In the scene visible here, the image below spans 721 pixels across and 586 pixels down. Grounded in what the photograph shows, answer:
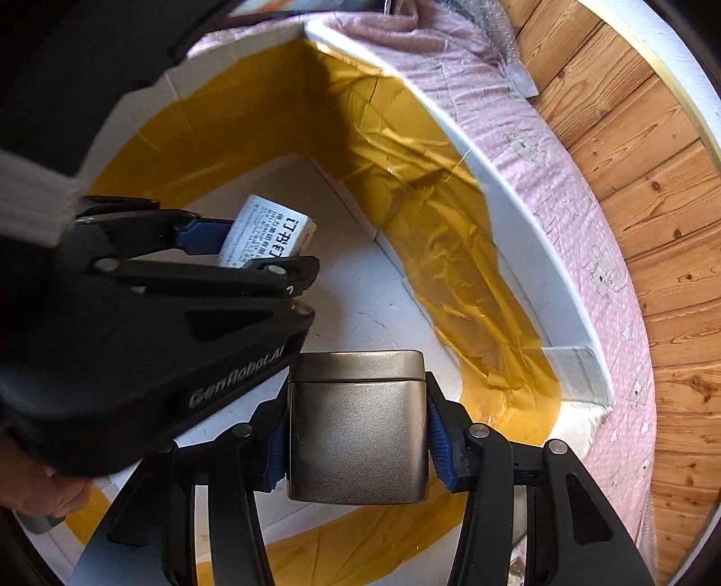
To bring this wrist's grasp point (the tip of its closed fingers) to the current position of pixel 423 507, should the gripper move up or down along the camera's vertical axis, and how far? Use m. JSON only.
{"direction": "down", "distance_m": 0.054}

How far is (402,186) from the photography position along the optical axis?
119mm

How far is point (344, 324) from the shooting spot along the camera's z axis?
0.581ft

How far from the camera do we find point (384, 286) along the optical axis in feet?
0.609

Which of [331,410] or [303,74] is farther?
[303,74]

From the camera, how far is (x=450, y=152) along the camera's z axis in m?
0.083

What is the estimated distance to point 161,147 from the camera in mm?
100

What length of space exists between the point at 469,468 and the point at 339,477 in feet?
0.128

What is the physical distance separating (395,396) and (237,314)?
5.2 centimetres

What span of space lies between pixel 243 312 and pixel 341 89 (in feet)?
0.367

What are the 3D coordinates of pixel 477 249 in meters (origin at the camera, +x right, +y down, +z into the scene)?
(0.047, -0.023, 0.103)

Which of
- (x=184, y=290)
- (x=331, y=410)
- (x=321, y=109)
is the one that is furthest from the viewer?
(x=321, y=109)

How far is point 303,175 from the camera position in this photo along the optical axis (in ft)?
0.617

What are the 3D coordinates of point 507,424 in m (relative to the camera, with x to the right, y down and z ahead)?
(0.075, 0.061, 0.118)

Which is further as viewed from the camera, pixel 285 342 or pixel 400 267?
pixel 400 267

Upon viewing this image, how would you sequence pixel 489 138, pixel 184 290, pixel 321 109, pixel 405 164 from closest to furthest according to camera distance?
pixel 184 290 < pixel 405 164 < pixel 321 109 < pixel 489 138

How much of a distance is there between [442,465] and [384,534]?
63mm

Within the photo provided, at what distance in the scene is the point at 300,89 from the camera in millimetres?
120

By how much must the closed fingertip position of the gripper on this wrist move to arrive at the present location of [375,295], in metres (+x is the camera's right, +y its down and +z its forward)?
(0.009, -0.043, 0.054)

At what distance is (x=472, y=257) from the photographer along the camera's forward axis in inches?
4.28

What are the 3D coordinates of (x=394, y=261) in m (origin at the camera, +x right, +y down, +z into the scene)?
(0.023, -0.030, 0.185)

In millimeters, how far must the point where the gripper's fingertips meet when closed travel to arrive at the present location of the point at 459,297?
64

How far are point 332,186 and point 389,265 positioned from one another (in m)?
0.071

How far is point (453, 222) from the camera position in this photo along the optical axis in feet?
0.351

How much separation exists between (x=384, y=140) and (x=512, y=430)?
0.486 feet

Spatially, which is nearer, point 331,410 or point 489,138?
point 331,410

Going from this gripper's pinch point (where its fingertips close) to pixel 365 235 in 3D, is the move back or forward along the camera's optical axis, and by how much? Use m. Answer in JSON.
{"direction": "forward", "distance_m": 0.059}
